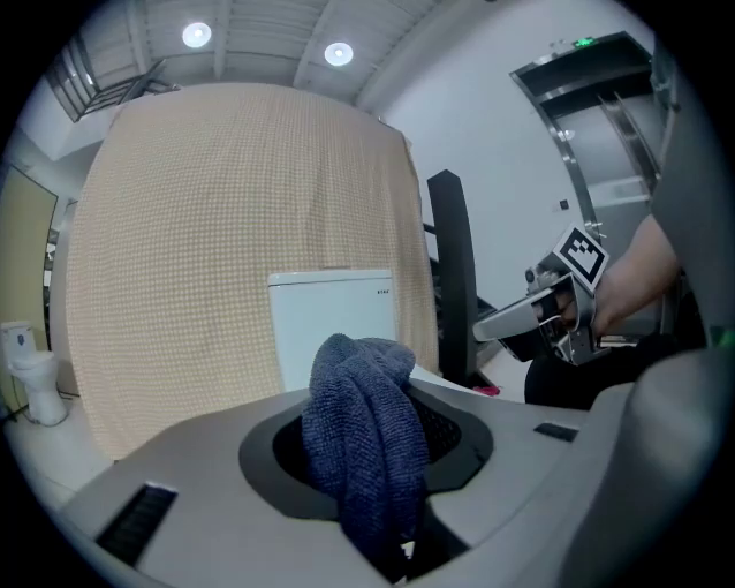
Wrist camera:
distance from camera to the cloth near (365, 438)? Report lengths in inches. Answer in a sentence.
Seen from the camera, the cloth near (365, 438) lies at a depth of 2.1 inches.
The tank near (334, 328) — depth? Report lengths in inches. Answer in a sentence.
Seen from the camera, the tank near (334, 328) lies at a depth of 17.0 inches.
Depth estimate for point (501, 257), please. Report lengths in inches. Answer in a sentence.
Point (501, 257) sits 61.9 inches from the camera.
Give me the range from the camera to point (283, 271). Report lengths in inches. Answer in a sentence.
From the lens, point (283, 271) is about 22.8 inches away.
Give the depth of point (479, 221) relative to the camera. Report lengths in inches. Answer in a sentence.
Point (479, 221) lies at roughly 66.0 inches from the camera.
